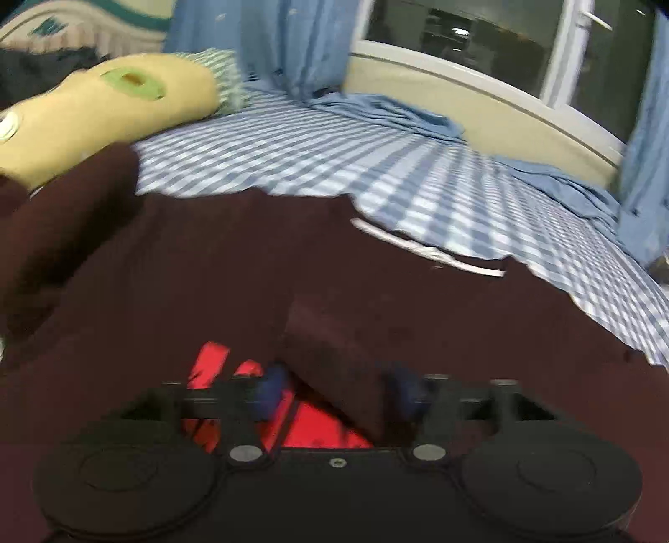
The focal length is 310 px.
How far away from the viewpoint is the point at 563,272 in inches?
14.81

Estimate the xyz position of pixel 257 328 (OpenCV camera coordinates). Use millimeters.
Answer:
(-51, 26, 193)

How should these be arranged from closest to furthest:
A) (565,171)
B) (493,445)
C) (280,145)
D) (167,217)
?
1. (493,445)
2. (167,217)
3. (280,145)
4. (565,171)

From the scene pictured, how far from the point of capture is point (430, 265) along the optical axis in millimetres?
293

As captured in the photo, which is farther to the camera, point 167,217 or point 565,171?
point 565,171

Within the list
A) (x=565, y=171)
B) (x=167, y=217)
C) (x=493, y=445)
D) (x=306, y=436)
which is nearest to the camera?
(x=493, y=445)

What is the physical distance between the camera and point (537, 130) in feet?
2.759

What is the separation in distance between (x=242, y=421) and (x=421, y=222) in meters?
0.348

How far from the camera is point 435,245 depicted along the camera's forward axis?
0.331m

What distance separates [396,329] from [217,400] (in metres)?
0.158

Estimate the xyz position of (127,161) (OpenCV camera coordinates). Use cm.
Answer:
(-19.1, -11.4, 21.8)

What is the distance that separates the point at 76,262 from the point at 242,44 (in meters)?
1.268

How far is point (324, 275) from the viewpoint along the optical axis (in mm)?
244

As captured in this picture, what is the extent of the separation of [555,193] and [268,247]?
0.934 meters

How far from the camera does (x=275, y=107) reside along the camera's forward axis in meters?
0.863

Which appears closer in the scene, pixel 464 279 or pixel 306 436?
pixel 306 436

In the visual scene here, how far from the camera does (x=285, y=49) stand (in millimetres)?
849

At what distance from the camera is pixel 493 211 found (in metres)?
0.484

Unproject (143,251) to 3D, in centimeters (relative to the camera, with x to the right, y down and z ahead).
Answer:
(-15.9, -3.0, 21.8)

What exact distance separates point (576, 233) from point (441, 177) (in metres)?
0.364

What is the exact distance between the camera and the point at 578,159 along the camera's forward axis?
2.673 feet

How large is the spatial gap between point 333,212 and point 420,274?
4.19 inches

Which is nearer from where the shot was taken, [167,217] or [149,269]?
[149,269]
